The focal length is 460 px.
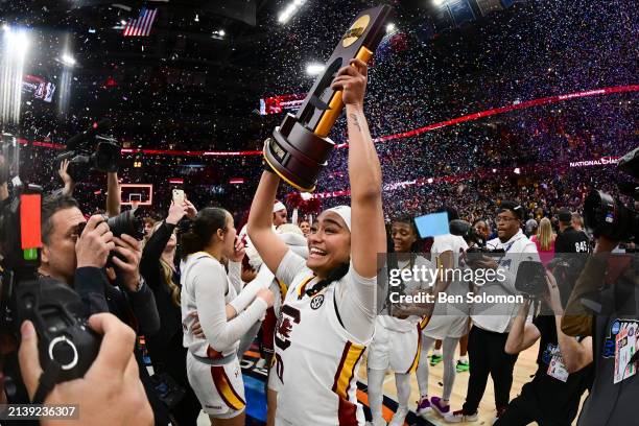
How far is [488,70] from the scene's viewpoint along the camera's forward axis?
17344mm

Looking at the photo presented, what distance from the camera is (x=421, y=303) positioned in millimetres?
3854

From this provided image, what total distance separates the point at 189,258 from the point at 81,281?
56.5 inches

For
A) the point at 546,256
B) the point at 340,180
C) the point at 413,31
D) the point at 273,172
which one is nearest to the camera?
the point at 273,172

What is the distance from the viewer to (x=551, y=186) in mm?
17891

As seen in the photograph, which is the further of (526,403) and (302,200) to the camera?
(302,200)

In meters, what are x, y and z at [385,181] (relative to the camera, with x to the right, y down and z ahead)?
(3.58, -1.72, 24.72)

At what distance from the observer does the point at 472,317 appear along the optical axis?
3.91 metres

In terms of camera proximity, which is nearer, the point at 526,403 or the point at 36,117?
the point at 526,403

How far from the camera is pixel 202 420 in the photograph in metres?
3.80

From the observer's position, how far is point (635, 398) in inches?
52.8

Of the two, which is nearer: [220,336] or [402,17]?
[220,336]

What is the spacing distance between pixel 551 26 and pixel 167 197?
2026 centimetres

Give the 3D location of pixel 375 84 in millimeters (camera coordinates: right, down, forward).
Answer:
(1988, -4590, 16312)

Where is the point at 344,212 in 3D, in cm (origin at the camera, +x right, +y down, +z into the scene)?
(9, 0, 175)

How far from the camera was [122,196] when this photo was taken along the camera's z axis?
20562 mm

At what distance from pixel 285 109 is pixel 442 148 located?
8169mm

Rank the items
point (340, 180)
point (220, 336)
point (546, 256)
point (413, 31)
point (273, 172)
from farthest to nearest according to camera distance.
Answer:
1. point (340, 180)
2. point (413, 31)
3. point (546, 256)
4. point (220, 336)
5. point (273, 172)

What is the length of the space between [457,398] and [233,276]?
2.61 metres

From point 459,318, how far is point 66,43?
43.6 ft

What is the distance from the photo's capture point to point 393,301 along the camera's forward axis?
3754 millimetres

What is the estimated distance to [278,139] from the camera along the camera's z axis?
1399 millimetres

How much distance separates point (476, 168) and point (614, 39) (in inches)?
320
